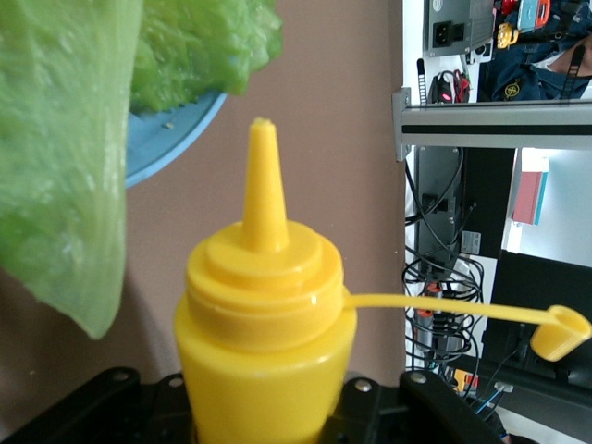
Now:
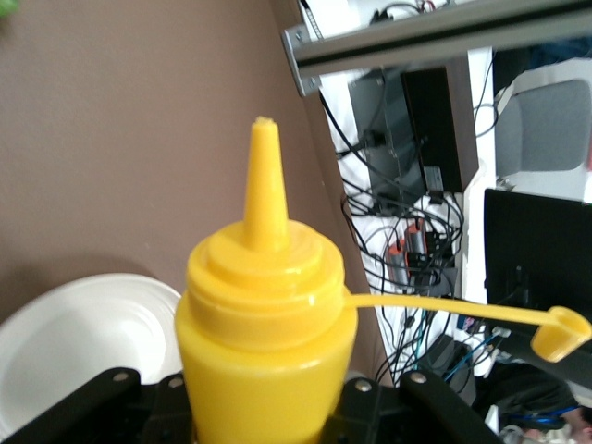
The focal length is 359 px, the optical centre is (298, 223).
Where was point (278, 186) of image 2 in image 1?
moved
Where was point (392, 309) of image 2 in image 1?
hidden
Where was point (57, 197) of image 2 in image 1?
hidden
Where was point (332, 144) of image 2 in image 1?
[404, 210]
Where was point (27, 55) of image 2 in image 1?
[221, 114]
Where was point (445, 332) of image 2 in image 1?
hidden
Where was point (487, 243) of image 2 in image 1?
[494, 300]
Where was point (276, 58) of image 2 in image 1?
[387, 121]
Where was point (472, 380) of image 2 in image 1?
hidden
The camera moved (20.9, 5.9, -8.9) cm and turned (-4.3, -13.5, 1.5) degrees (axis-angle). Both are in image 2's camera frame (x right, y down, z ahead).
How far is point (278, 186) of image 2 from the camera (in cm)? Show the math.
In image 1: it moved, so can't triangulate
Estimated depth ~ 8.2 cm
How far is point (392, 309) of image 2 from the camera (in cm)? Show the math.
In image 1: hidden, so can't triangulate
Estimated depth ~ 75.9 cm
